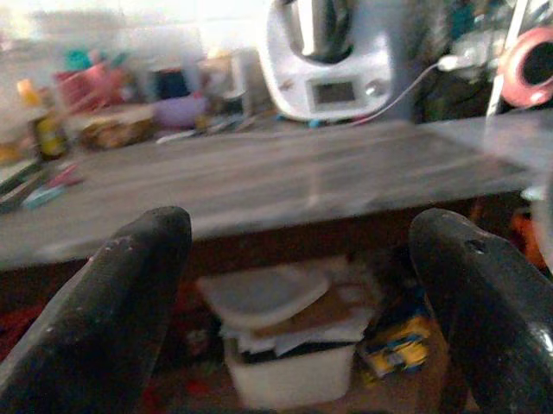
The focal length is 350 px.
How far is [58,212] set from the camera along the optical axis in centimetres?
45.6

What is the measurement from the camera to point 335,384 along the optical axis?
904 mm

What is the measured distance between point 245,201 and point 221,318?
0.511m

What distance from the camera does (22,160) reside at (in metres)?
0.644

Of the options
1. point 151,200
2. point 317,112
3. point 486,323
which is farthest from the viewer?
point 317,112

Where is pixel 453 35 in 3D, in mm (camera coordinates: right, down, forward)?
(422, -410, 839)

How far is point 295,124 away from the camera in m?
0.770

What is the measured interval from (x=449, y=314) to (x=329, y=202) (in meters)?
0.347

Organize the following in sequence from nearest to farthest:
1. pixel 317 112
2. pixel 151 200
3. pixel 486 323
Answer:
pixel 486 323, pixel 151 200, pixel 317 112

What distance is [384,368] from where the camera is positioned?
0.916 meters

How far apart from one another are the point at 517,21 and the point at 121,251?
861 millimetres

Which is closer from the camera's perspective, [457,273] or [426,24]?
[457,273]

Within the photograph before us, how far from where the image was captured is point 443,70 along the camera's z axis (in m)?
0.833

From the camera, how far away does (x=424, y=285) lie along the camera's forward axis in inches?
3.67

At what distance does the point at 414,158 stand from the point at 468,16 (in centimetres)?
52.4

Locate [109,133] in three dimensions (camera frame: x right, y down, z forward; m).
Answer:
(-0.344, -0.147, 0.710)

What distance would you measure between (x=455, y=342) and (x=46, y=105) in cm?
82.4

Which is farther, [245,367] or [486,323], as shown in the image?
[245,367]

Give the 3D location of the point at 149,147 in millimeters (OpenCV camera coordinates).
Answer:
(-265, -120, 718)

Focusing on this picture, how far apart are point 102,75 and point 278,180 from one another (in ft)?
1.705

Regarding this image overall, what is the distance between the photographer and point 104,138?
2.340 ft

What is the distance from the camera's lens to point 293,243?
437mm

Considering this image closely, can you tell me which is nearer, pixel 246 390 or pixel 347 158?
pixel 347 158
